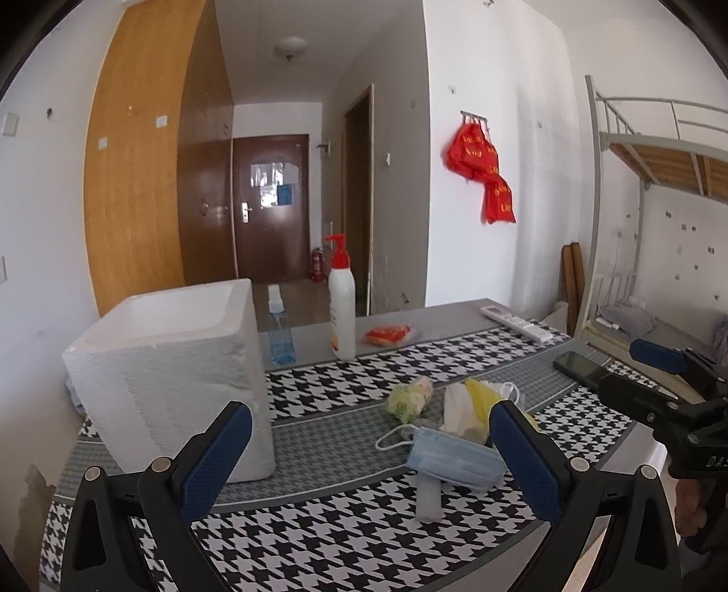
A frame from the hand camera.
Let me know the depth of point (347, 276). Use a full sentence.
Point (347, 276) lies at roughly 1.4 ft from the camera.

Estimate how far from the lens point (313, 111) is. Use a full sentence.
The estimated depth of point (313, 111) from the camera is 10.9 ft.

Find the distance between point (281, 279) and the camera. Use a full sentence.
Looking through the camera, point (281, 279) is about 12.6 ft away.

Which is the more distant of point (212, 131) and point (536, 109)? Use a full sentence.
Checking point (212, 131) against point (536, 109), the farther from the camera turns out to be point (212, 131).

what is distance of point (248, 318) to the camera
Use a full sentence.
Point (248, 318) has a depth from the camera of 0.8 ft.

